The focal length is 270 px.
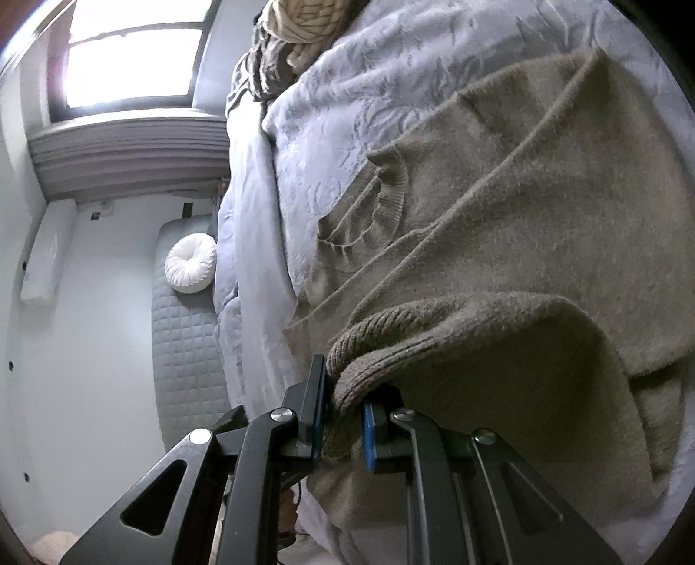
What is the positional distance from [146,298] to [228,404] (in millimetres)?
973

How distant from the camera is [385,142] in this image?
207mm

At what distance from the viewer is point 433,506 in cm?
4.2

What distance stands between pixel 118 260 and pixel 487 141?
2.233m

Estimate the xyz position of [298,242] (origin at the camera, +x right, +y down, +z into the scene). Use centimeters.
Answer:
(-7.2, -8.7, 41.9)

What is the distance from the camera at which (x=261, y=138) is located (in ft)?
1.904

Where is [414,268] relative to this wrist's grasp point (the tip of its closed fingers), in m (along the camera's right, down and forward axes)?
(0.051, -0.058, 0.064)

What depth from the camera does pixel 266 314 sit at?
1.676 ft

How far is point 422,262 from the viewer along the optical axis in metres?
0.186

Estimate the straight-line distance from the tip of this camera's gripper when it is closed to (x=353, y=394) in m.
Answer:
0.039

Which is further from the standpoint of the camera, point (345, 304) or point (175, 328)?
point (175, 328)

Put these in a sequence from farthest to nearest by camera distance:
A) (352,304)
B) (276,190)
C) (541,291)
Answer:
1. (276,190)
2. (352,304)
3. (541,291)

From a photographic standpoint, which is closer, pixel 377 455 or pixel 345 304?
pixel 377 455

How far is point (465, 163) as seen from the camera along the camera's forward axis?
14.3 cm

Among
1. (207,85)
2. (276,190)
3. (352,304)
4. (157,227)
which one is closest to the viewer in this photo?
(352,304)

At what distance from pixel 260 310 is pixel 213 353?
0.986m

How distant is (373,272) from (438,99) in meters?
0.159

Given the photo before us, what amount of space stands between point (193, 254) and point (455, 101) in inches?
61.08

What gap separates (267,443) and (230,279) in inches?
46.40

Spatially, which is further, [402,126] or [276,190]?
[276,190]

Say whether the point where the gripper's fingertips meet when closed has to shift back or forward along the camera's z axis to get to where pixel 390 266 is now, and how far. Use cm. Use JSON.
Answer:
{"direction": "forward", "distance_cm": 9.0}

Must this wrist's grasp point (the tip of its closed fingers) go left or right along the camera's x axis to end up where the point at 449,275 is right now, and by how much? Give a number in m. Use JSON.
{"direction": "right", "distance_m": 0.068}

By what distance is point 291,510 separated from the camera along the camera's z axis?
279mm

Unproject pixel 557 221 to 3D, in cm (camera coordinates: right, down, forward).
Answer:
(10.7, -3.8, 9.8)

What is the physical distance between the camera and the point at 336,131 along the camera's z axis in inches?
11.23

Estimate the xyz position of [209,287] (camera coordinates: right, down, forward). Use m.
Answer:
(-0.796, -0.055, 1.448)

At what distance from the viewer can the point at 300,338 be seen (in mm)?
397
